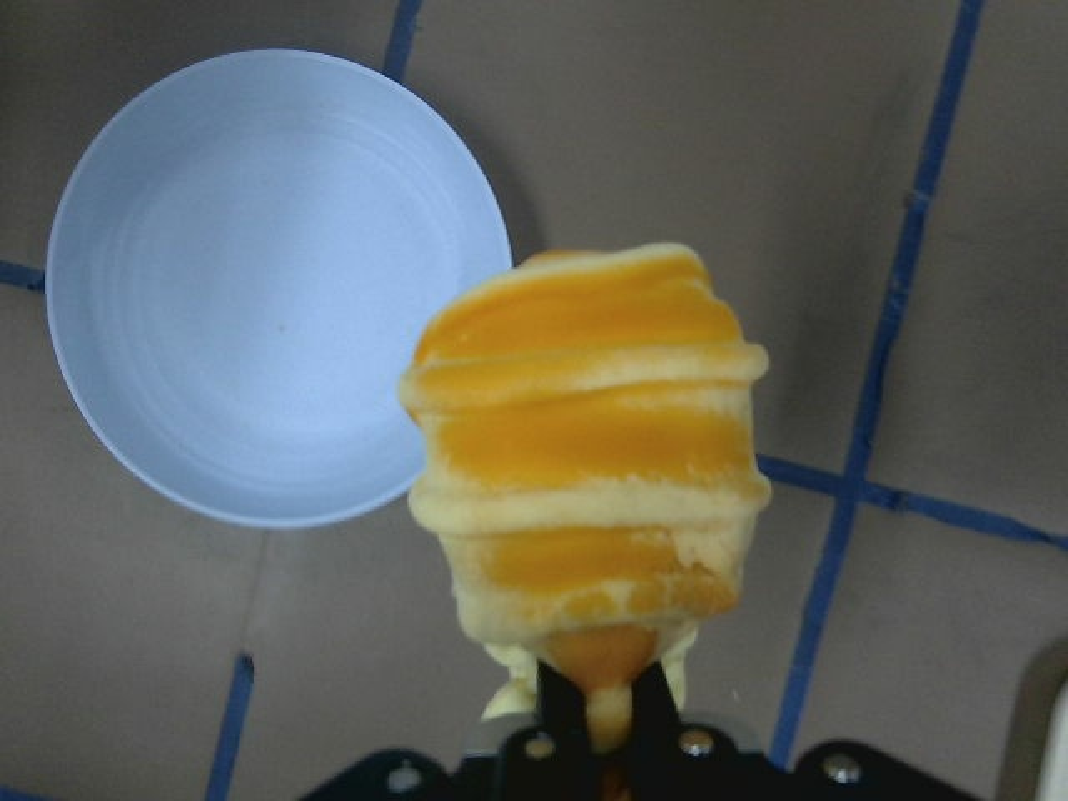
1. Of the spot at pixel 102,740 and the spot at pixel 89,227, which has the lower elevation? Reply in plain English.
It's the spot at pixel 102,740.
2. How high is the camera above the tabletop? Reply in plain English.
The camera is at 35.5 cm.
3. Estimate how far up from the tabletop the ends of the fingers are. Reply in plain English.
The drop is 19.6 cm.
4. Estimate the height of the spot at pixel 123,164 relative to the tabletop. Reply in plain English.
It's 1.9 cm up.
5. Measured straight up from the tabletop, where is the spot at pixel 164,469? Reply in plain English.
It's 2.0 cm up.
